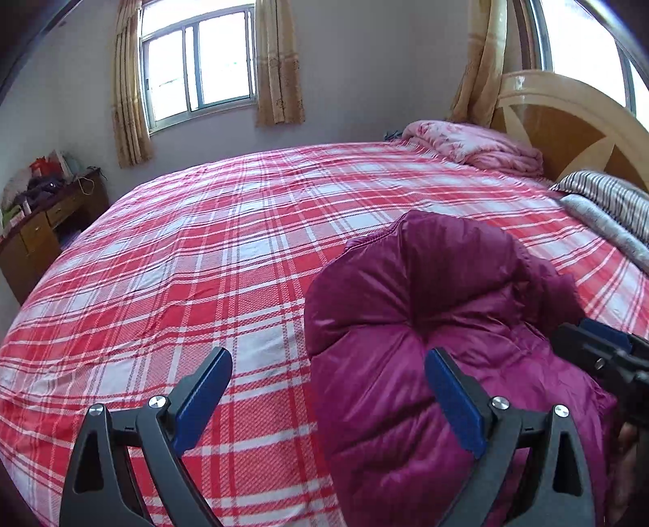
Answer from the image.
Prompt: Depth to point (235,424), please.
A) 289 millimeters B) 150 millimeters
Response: B

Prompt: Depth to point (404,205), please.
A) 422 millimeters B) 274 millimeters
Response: A

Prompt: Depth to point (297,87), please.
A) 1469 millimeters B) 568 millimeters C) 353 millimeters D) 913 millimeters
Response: A

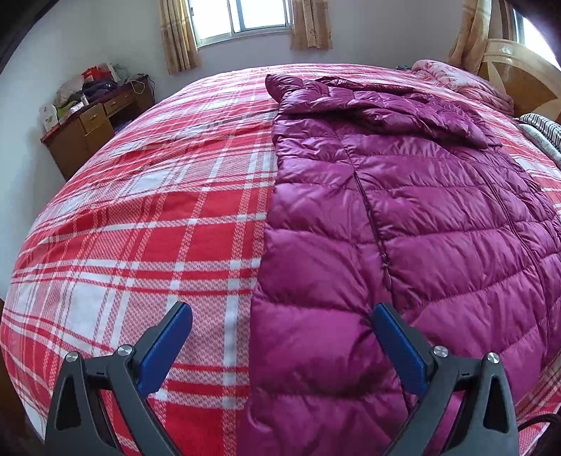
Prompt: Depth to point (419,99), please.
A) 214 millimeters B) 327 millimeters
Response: B

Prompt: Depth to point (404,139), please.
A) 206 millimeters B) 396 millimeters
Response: A

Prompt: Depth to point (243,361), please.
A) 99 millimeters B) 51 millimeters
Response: A

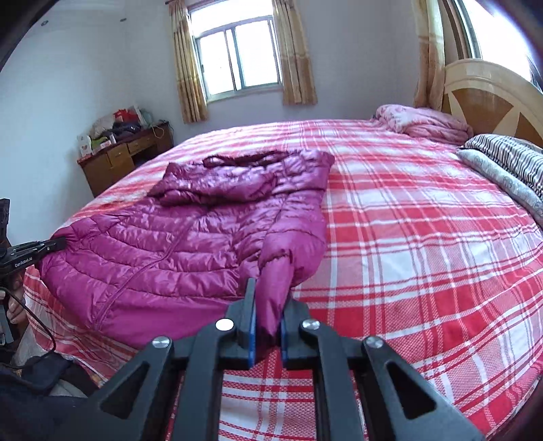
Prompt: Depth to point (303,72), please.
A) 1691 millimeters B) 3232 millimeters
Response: A

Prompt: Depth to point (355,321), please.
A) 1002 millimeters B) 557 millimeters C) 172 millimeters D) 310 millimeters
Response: C

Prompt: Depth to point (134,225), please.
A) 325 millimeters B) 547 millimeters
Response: A

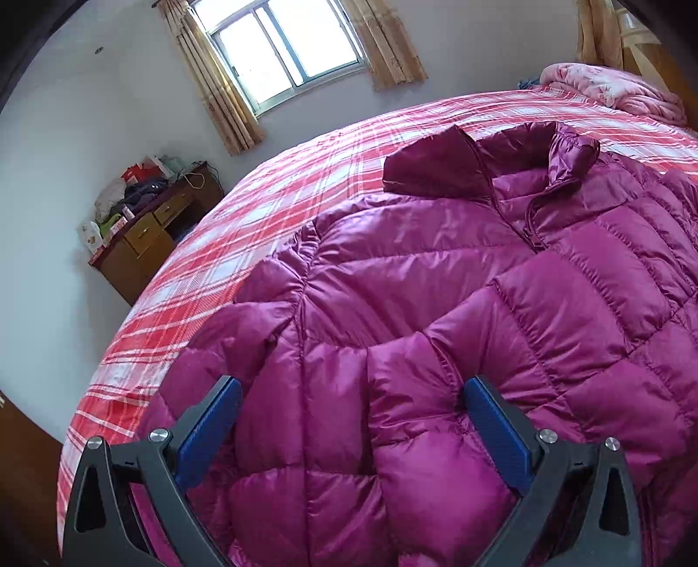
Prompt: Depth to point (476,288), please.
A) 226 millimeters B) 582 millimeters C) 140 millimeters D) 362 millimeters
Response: C

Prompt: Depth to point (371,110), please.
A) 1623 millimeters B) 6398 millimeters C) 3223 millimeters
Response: A

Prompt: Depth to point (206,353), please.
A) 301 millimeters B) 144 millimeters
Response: B

